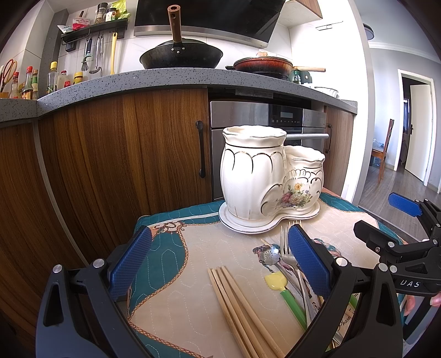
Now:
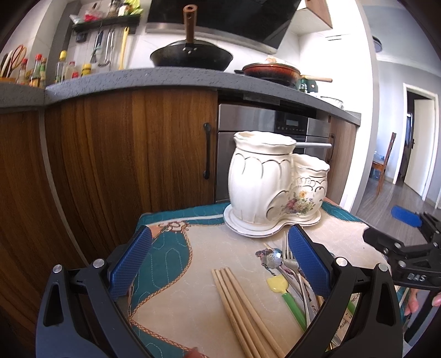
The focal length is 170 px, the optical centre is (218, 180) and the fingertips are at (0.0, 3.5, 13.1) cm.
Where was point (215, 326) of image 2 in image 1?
[213, 326]
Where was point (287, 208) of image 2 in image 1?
[283, 201]
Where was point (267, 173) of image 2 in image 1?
[257, 167]
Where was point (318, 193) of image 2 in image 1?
[314, 184]
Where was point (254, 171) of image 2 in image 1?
[244, 166]
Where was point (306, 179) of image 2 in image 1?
[301, 171]
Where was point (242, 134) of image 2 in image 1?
[230, 129]
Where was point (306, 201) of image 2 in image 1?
[302, 194]
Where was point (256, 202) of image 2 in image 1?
[249, 198]
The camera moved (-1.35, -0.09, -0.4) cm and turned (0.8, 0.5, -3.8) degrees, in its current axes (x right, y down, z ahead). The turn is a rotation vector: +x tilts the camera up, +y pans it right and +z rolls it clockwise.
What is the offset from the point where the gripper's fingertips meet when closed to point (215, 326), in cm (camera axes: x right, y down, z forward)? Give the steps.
Match in image 1: (213, 326)
Lens distortion: too large to triangulate
Depth by eye ≈ 12.2 cm
Right of the camera ≈ -0.3 cm
Down from the camera ≈ 14.4 cm
Offset = (right, down, depth) - fingertips = (-0.3, 14.4, 12.2) - (0.0, 3.5, 13.1) = (-0.3, 10.9, -0.9) cm
Would closing now pinch that exact spot? no
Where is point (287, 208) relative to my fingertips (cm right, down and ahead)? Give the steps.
Match in image 1: (283, 201)
Lens distortion: small
With the camera's turn undone = (283, 201) rotated by (-0.8, -0.5, 3.8) degrees = (280, 208)
Shift in x = 280 - 287 = -7 px, too small to triangulate
Depth by eye ≈ 23.8 cm
Right of the camera ≈ 10.4 cm
Down from the camera ≈ 4.1 cm
Offset = (right, down, depth) - fingertips = (10.4, 4.1, 23.8) - (0.0, 3.5, 13.1) = (10.4, 0.6, 10.7) cm
Would closing now pinch that exact spot? no
